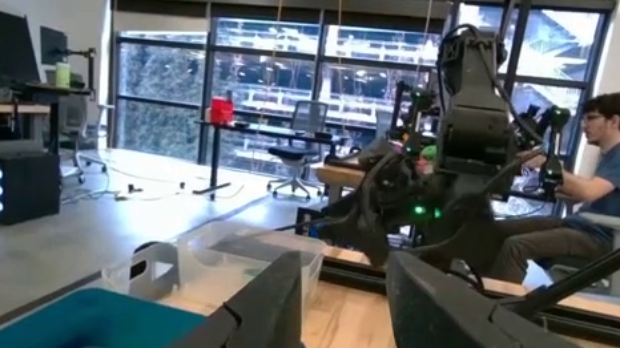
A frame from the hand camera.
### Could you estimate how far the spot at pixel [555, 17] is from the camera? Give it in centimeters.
369.9 centimeters

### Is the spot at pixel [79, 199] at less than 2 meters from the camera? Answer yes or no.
No

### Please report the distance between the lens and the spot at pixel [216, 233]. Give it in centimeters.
72.4 centimeters

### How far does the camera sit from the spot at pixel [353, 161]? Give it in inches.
87.7 inches

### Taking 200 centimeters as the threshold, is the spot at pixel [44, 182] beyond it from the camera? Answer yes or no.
Yes

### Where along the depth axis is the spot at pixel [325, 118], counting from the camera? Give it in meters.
4.632 meters

